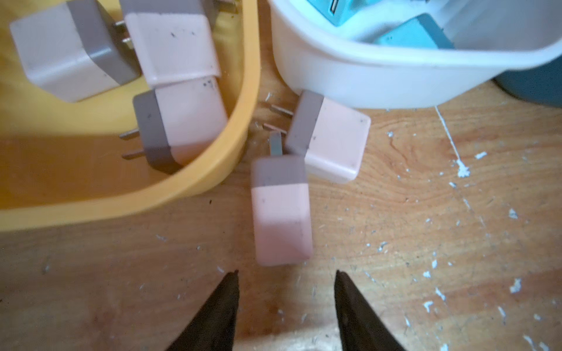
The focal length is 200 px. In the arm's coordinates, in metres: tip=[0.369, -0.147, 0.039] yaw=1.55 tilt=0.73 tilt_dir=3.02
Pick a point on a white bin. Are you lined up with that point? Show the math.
White bin: at (504, 34)
Going straight down, the gripper lands at: (280, 269)
Offset right in the image: about 0.132 m
Offset up in the image: about 0.129 m
Image right, in the arm's axes = (cos(yaw), sin(yaw)) = (cos(1.55), sin(1.55)) = (0.021, 1.000)
Image up, in the arm's axes = (-sin(yaw), cos(yaw)) = (-1.000, 0.021)
Move = offset right * image right + offset up * image up = 0.132 * (0.021, 1.000) + 0.129 * (-1.000, 0.021) = (-0.126, 0.135) m
Target = tip + move = (0.369, -0.147) + (-0.126, 0.135) = (0.243, -0.012) m
Distance to move = sqrt((-0.126)^2 + 0.135^2) = 0.185 m
Lined up (within 0.02 m)? 0.185 >= 0.02, so no
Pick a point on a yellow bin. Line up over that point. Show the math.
Yellow bin: at (69, 180)
Going straight down, the gripper lands at: (280, 269)
Offset right in the image: about -0.127 m
Offset up in the image: about 0.048 m
Image right, in the arm's axes = (cos(yaw), sin(yaw)) = (cos(1.55), sin(1.55)) = (0.021, 1.000)
Image up, in the arm's axes = (-sin(yaw), cos(yaw)) = (-1.000, 0.021)
Move = offset right * image right + offset up * image up = -0.127 * (0.021, 1.000) + 0.048 * (-1.000, 0.021) = (-0.051, -0.126) m
Target = tip + move = (0.369, -0.147) + (-0.051, -0.126) = (0.318, -0.273) m
Distance to move = sqrt((-0.051)^2 + (-0.126)^2) = 0.136 m
Lined up already (within 0.02 m)? 0.136 >= 0.02, so no
